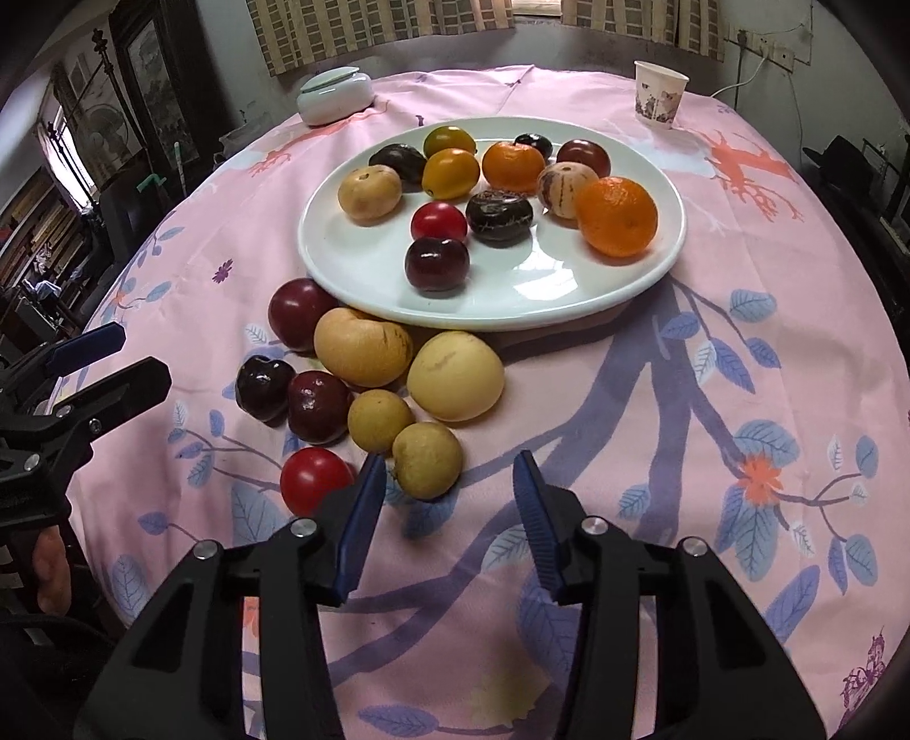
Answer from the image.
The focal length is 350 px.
- Give the depth of the tan round fruit @ <456, 378> relative to the camera. Reply in plain English.
- The tan round fruit @ <456, 378> has a depth from the camera of 13.0 cm.
- For the tan round fruit @ <456, 378>, is its width over 2 cm? Write 1 for yes and 0 for no.
- 1
- the depth at the white plate? Reply in plain English.
- The range from the camera to the white plate is 18.1 cm.
- Depth estimate for the red tomato @ <314, 471>, please. Reply in plain English.
- The range from the camera to the red tomato @ <314, 471> is 12.2 cm.
